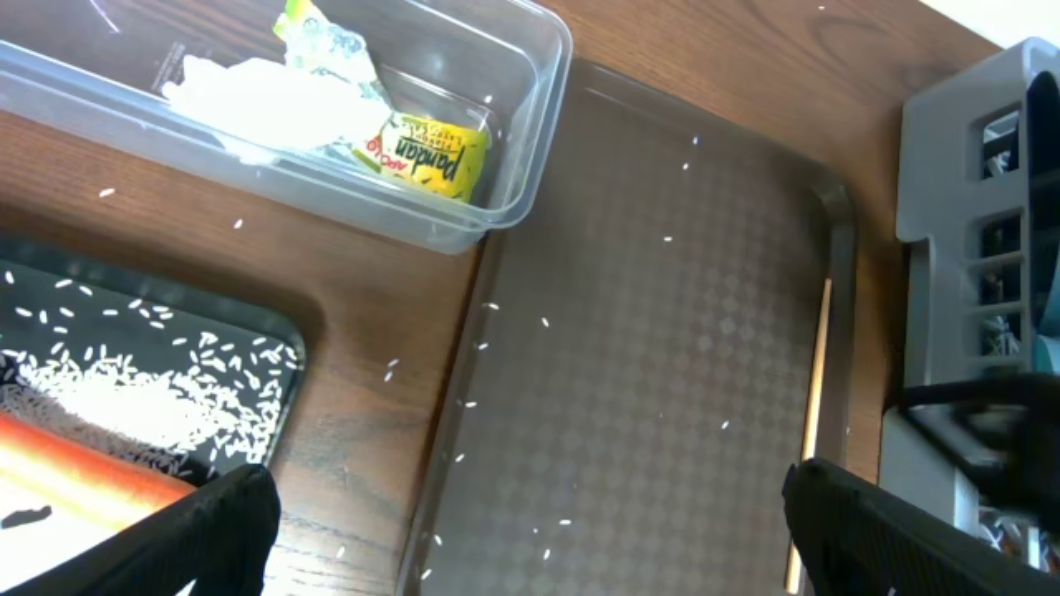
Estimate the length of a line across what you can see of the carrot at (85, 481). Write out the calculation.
True span ≈ 2.9 cm
Edges: (74, 512), (97, 452)
Apparent span = √((97 − 74)² + (512 − 452)²) = 64 px
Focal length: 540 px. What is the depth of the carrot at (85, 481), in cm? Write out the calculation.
Depth = focal length × true span / apparent span = 540 × 2.9 / 64 = 24.5 cm
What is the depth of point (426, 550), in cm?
30.8
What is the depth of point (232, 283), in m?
0.306
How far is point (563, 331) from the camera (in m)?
0.361
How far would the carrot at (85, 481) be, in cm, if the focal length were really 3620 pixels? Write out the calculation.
Depth = focal length × true span / apparent span = 3620 × 2.9 / 64 = 164.0 cm
